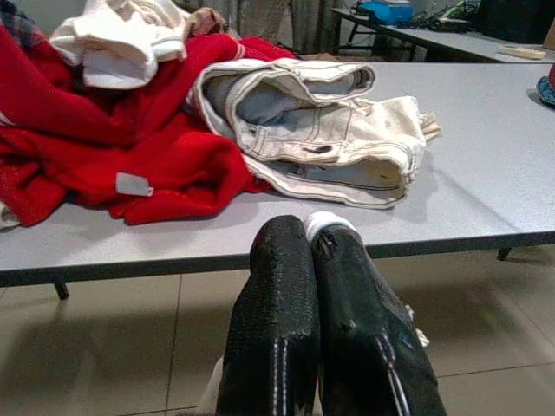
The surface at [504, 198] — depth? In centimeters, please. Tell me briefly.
34.6cm or so.
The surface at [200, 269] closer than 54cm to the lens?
yep
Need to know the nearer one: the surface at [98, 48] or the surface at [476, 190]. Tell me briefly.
Closer: the surface at [98, 48]
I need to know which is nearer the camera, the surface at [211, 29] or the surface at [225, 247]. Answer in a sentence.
The nearer one is the surface at [225, 247].
